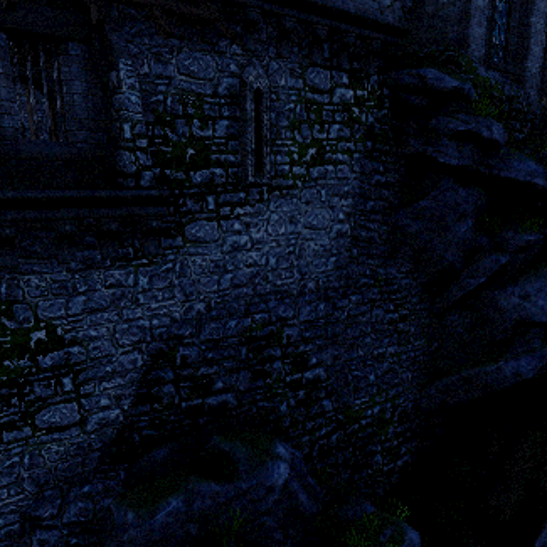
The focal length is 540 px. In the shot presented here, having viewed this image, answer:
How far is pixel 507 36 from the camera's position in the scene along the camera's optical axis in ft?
62.4

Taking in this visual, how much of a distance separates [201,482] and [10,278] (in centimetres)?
539

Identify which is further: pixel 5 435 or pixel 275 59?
pixel 275 59

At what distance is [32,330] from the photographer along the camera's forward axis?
10.9 m

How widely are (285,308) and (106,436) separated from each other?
17.3 feet

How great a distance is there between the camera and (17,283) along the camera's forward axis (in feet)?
35.1

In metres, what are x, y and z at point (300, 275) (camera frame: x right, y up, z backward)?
(0.81, -0.11, -14.84)

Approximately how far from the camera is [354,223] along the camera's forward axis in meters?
15.8

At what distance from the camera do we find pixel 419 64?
15.6 m

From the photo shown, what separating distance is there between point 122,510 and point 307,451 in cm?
557

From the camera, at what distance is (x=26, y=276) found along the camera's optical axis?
424 inches

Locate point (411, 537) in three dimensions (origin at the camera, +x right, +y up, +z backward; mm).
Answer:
(3554, -6784, -12957)

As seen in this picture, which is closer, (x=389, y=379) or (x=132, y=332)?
(x=132, y=332)

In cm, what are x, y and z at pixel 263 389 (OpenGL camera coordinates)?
(-20, -308, -1392)

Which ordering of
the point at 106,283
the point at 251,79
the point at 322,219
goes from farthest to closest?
the point at 322,219 > the point at 251,79 > the point at 106,283

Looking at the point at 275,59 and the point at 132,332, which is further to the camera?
the point at 275,59

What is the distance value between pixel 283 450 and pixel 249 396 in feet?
6.09

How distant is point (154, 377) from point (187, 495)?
288cm

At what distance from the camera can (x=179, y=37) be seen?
11.9 m

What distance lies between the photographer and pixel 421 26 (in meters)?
15.4

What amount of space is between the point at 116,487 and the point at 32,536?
1822mm

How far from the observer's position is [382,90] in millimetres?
15712

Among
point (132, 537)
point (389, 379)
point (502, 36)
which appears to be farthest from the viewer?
point (502, 36)
